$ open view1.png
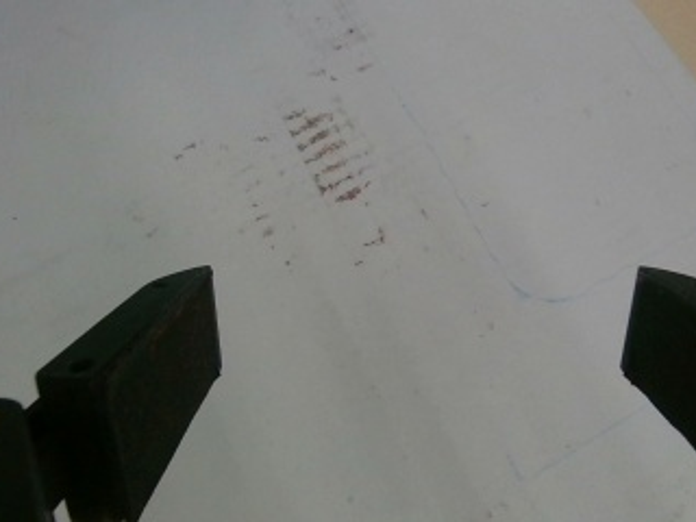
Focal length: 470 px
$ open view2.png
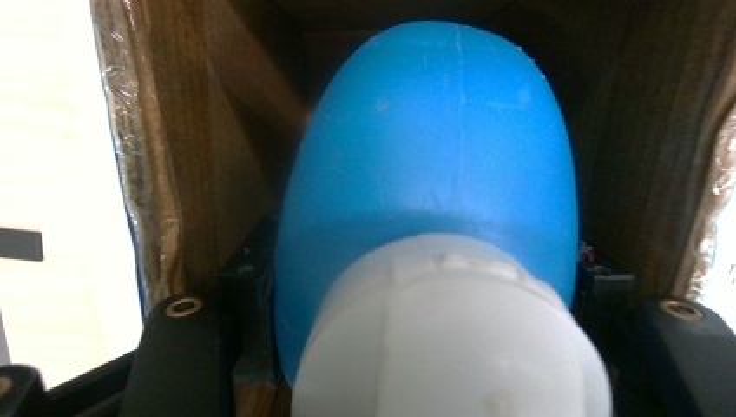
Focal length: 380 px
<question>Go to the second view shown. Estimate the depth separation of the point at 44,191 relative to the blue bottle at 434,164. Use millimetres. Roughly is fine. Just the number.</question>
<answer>168</answer>
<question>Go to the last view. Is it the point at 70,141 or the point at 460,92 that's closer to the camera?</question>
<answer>point at 460,92</answer>
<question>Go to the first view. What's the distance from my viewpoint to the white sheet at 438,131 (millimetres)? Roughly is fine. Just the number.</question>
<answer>309</answer>
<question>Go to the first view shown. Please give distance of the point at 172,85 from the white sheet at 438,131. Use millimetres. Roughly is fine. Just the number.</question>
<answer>177</answer>
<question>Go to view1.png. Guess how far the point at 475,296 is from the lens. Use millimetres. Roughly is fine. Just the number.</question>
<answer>278</answer>
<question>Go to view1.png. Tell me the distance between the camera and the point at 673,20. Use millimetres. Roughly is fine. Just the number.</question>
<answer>362</answer>
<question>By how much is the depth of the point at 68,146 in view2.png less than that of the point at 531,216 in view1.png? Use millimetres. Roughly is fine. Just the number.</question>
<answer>66</answer>
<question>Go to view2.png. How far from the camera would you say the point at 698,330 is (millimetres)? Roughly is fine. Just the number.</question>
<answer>61</answer>
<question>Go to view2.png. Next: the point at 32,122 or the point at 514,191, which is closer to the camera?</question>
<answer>point at 514,191</answer>
